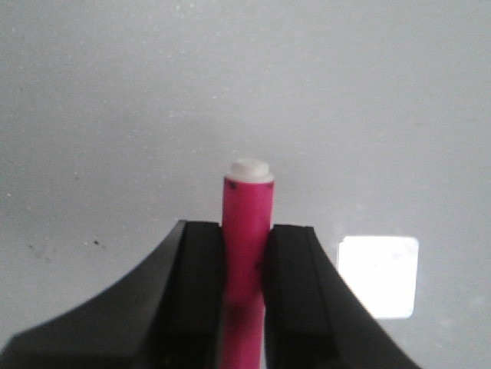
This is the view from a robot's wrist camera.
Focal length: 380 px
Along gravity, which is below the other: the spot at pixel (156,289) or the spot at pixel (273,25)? The spot at pixel (273,25) is lower.
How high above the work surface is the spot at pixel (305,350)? It's 8.0 centimeters up.
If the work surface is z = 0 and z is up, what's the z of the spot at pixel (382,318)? It's 0.0 centimeters up.
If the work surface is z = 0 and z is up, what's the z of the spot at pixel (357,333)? It's 8.1 centimeters up.
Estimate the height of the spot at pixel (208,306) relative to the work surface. It's 7.1 centimeters up.
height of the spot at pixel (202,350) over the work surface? Its height is 7.8 centimeters.
